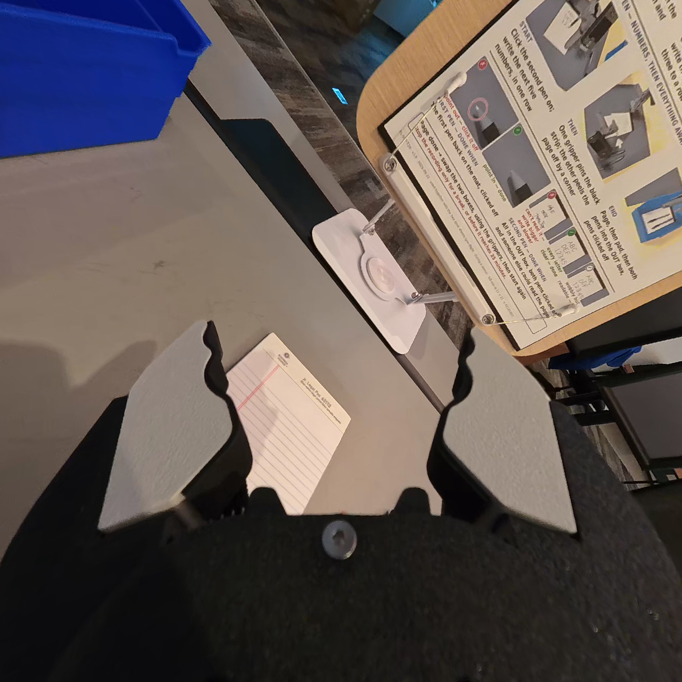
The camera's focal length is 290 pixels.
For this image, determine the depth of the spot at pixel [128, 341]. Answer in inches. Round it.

About 8 inches.

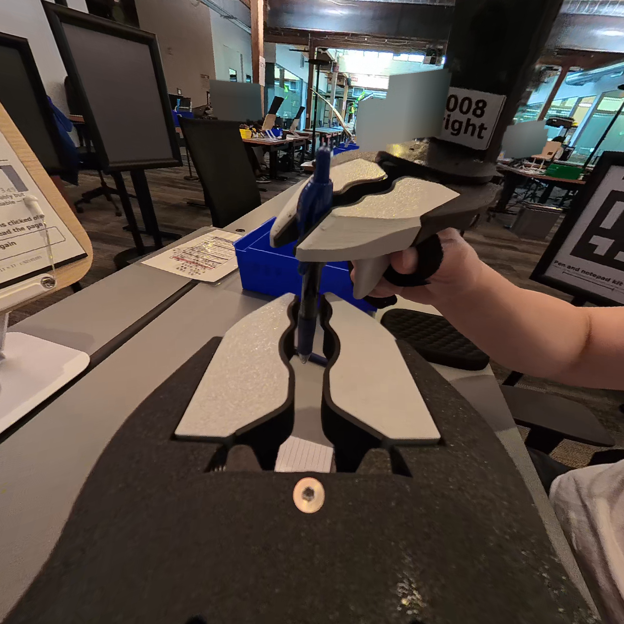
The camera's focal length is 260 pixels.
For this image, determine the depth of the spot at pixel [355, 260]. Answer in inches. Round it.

About 5 inches.

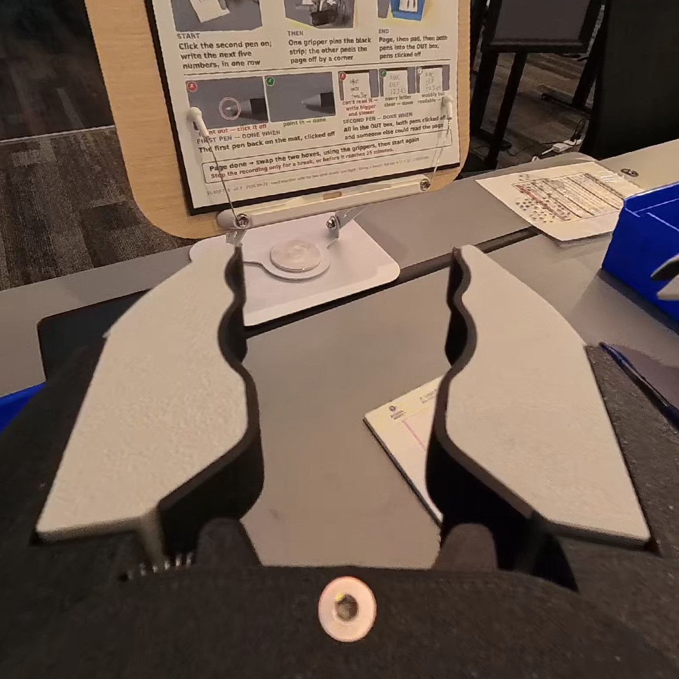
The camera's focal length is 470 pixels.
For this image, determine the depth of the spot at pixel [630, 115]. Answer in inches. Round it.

About 46 inches.

